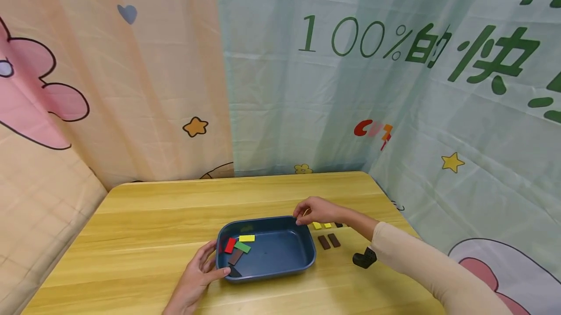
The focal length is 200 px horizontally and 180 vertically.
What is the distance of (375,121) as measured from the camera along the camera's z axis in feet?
2.718

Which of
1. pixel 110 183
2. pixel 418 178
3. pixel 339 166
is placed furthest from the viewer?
pixel 339 166

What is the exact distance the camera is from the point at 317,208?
507 mm

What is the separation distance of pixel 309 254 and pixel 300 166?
1.365ft

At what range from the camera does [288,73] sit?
0.643 m

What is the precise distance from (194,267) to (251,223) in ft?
0.628

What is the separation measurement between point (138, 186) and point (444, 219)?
1.002m

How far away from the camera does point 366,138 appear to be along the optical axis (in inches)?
34.54

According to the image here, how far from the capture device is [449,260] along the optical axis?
0.329 m

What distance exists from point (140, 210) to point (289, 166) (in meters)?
0.560

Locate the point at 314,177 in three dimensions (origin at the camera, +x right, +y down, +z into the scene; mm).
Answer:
(134, 90, 860)

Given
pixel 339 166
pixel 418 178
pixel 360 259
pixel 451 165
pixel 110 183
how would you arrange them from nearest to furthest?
pixel 360 259 → pixel 451 165 → pixel 418 178 → pixel 110 183 → pixel 339 166

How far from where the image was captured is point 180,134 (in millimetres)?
689

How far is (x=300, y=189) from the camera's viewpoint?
2.598ft

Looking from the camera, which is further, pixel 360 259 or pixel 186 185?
pixel 186 185

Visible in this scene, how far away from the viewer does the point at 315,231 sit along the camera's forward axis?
0.631 m

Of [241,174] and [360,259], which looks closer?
[360,259]

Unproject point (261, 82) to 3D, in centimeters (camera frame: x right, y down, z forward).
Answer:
(-6.5, -26.2, 63.7)

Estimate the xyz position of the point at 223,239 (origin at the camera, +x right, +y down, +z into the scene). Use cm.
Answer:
(-16.1, 24.8, 55.8)

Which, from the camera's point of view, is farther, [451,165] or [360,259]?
[451,165]

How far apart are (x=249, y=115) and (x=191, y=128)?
202mm

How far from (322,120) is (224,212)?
49.7cm

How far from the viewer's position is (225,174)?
2.870ft
